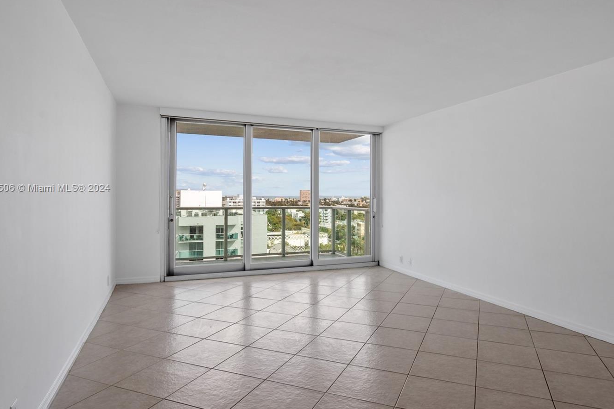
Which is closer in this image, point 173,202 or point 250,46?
point 250,46

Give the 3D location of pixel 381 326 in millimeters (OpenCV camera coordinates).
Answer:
(714, 1162, 3702)

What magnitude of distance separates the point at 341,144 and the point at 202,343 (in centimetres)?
426

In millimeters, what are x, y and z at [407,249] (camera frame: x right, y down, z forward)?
(1599, 713, 6063)

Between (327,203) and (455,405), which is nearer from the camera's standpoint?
(455,405)

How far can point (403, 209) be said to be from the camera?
612 cm

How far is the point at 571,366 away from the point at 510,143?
234cm

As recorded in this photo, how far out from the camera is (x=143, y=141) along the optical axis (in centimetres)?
550

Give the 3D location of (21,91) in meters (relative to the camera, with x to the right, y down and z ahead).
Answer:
(-1.35, -0.54, 1.91)

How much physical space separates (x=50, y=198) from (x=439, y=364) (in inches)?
112

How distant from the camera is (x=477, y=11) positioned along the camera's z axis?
241 centimetres

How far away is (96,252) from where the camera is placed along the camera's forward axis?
3913mm

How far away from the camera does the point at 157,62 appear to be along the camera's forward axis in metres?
3.61

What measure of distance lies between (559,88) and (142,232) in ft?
17.5

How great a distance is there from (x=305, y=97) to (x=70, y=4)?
270cm

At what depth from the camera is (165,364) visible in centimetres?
297

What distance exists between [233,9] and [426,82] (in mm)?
2280

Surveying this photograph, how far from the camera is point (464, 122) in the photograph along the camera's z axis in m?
4.83

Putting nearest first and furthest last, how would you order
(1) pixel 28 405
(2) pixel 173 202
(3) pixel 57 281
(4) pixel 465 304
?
(1) pixel 28 405, (3) pixel 57 281, (4) pixel 465 304, (2) pixel 173 202

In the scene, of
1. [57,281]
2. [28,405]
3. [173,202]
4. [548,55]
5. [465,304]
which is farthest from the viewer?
[173,202]

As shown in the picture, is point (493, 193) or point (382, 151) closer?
point (493, 193)

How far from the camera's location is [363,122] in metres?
6.31

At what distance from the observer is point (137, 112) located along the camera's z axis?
5.46m
